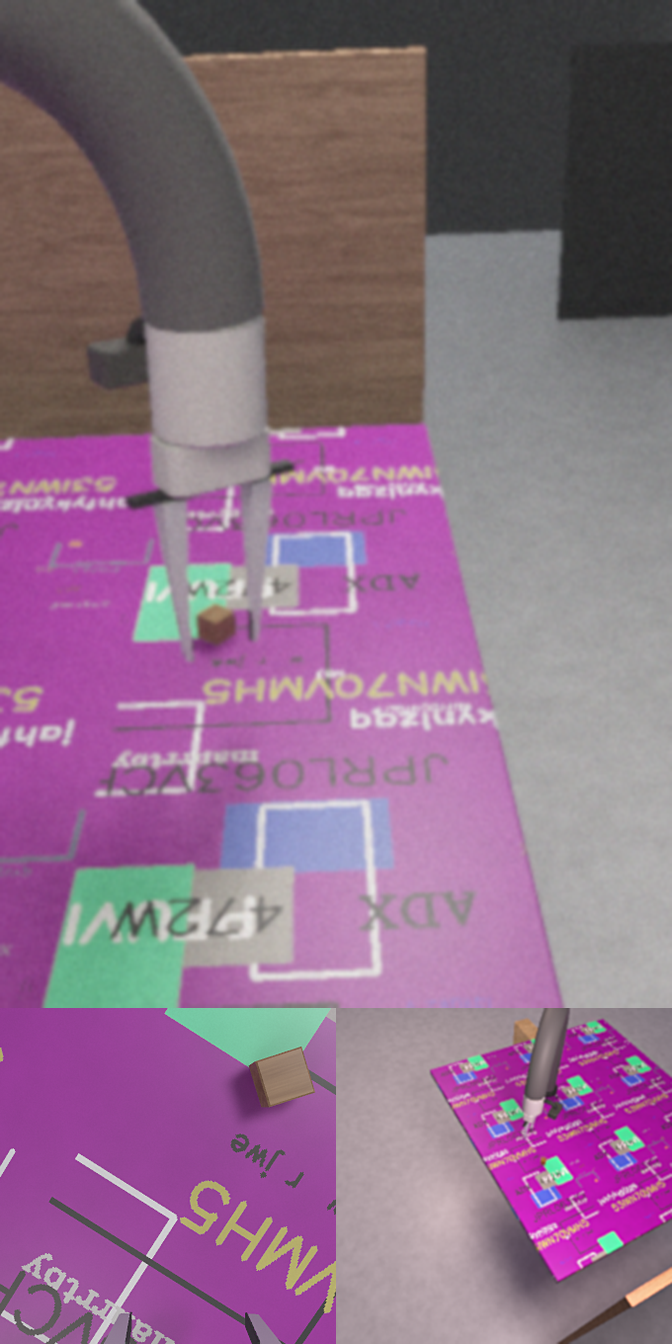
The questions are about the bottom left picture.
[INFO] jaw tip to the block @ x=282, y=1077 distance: 10.2 centimeters
